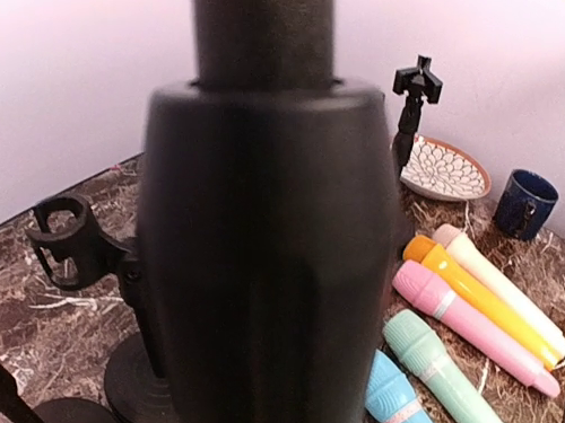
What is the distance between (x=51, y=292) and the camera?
1.218ft

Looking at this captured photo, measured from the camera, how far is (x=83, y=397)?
285mm

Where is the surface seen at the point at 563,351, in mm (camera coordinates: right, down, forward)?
(330, 156, 349)

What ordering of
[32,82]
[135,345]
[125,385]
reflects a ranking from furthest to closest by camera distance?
[32,82] → [135,345] → [125,385]

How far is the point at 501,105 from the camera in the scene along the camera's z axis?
62.6 centimetres

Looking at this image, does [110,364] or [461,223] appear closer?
[110,364]

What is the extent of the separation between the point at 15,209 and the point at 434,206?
0.647m

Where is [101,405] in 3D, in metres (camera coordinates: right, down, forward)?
(-0.151, 0.162, 0.271)

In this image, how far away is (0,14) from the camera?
348mm

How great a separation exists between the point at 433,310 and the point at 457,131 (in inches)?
17.77

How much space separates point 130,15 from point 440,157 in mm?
592

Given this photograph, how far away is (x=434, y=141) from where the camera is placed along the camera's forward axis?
71.2 cm

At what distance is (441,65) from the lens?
2.185 ft

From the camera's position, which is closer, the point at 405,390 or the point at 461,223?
the point at 405,390

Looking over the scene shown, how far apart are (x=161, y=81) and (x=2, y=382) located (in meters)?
0.566

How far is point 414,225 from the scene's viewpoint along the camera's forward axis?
535 millimetres

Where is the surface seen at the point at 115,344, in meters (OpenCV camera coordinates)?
(-0.161, 0.128, 0.336)

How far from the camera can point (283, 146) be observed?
35 mm

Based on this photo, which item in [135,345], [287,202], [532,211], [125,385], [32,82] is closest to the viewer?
[287,202]

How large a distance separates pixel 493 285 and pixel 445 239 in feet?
0.276

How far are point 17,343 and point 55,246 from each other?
0.234m

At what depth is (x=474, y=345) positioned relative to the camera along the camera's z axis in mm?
367

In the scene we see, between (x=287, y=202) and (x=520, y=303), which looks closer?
(x=287, y=202)
